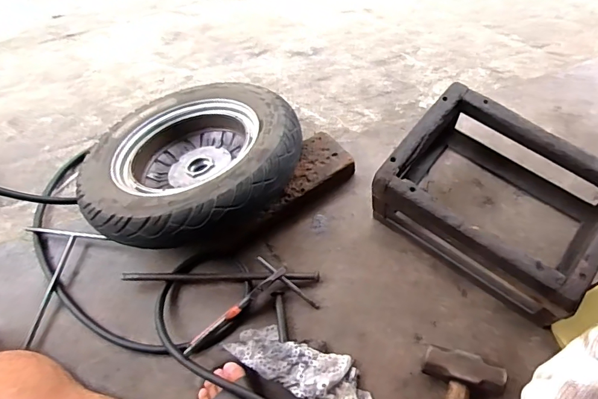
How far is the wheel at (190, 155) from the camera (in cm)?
78.9
